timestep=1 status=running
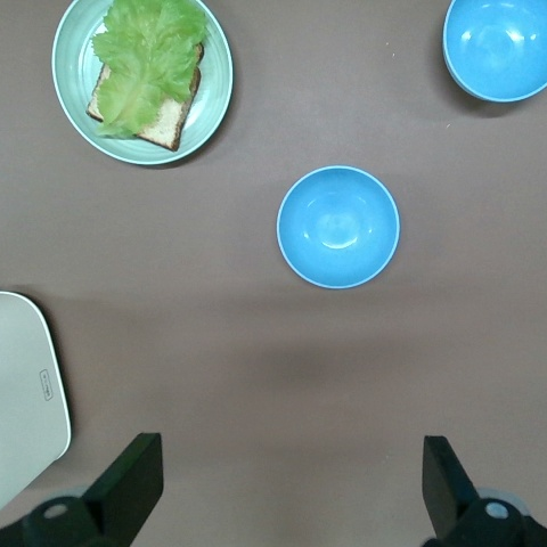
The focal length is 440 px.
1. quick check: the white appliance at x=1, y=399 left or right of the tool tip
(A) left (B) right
(A)
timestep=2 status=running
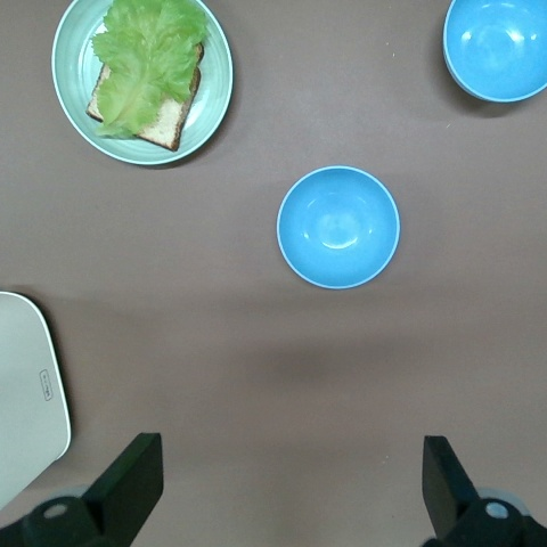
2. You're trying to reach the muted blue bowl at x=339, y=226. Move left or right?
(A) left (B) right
(B)
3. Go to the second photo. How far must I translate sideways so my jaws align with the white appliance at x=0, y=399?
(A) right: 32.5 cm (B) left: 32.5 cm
(B)
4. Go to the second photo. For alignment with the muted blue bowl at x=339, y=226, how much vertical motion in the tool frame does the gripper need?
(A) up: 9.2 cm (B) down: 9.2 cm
(A)
